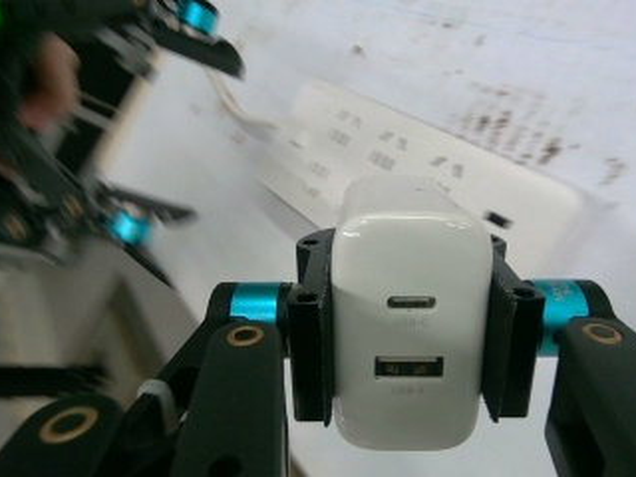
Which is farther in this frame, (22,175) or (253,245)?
(253,245)

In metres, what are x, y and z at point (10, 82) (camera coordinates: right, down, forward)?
(-0.129, -0.066, 0.191)

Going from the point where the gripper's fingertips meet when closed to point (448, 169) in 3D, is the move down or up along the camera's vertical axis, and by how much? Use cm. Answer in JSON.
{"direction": "up", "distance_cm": 4.5}

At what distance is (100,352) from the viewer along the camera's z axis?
1.765m

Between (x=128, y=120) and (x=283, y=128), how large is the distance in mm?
333

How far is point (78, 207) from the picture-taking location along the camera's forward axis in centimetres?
20.4

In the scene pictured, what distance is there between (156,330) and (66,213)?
1.488m

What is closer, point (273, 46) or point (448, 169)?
point (448, 169)

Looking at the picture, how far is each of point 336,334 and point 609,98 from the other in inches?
8.33

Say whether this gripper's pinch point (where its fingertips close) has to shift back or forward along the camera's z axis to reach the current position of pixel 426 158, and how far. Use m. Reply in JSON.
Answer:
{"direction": "forward", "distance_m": 0.125}

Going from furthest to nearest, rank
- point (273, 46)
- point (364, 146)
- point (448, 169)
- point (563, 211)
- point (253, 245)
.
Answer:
point (273, 46)
point (253, 245)
point (364, 146)
point (448, 169)
point (563, 211)

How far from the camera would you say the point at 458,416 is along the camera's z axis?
87 mm

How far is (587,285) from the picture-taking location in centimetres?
8.3

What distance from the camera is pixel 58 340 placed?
2.015 m

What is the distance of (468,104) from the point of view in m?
0.262

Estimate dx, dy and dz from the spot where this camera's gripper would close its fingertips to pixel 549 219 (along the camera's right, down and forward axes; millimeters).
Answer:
(86, -17, 75)

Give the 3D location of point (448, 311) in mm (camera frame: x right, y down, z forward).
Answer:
(25, 14, 81)

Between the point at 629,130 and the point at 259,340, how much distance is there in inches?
8.61

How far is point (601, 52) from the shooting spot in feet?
0.717

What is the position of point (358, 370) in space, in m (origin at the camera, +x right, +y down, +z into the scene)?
(0.008, 0.027, 0.086)

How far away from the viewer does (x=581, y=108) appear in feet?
0.712

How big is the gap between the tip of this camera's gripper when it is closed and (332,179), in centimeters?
17.2

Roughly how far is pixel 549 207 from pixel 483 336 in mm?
130

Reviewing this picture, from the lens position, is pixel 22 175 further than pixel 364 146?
No

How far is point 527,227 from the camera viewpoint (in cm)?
19.1

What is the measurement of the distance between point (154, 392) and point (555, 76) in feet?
0.834

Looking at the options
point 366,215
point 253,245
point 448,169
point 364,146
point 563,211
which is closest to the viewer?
point 366,215
